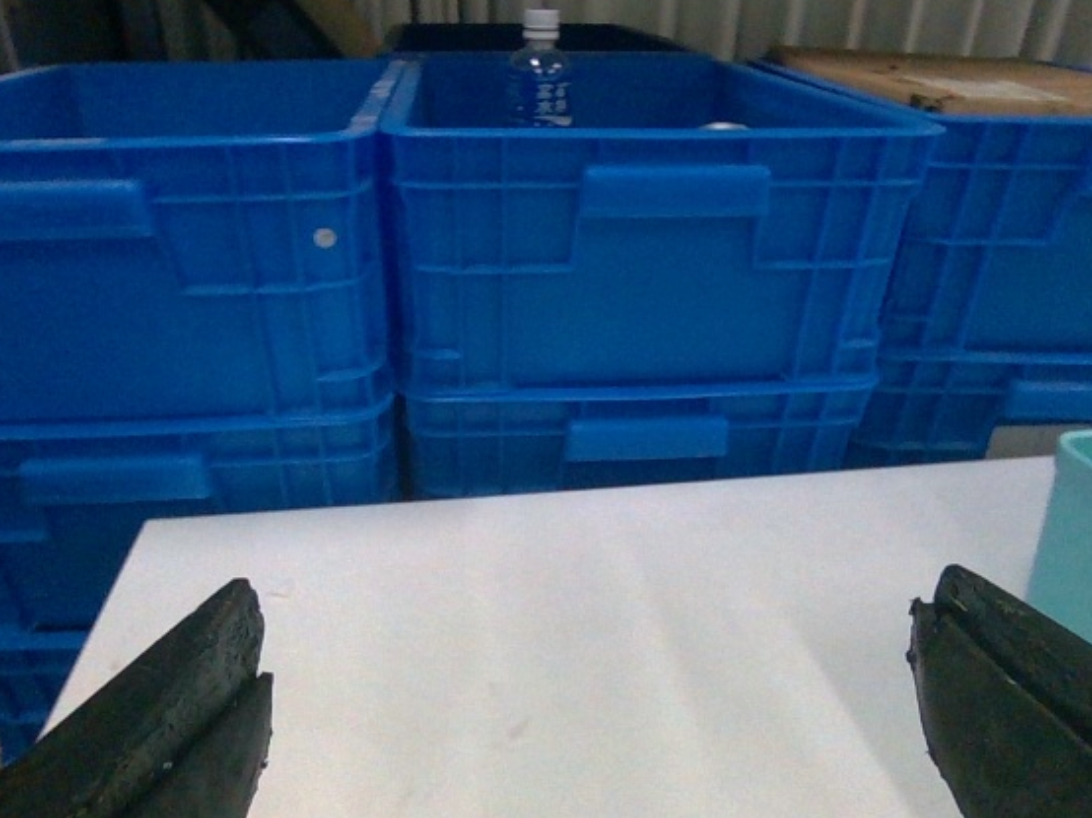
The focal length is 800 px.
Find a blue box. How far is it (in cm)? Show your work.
Position in the image: (515, 442)
Edge pixels: (409, 447), (852, 427)
Apparent size = √((852 - 409)² + (447 - 427)²) = 443 px
True size ≈ 29.6 cm
Distance = focal length × true size / apparent size = 800 × 29.6 / 443 = 53.5 cm
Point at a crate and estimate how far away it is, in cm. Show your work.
Position in the image: (633, 245)
Edge pixels: (392, 226), (906, 209)
Apparent size = √((906 - 392)² + (226 - 209)²) = 514 px
True size ≈ 30.1 cm
Distance = focal length × true size / apparent size = 800 × 30.1 / 514 = 46.8 cm
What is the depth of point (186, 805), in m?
0.081
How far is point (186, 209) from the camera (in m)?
0.395
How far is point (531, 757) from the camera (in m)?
0.332
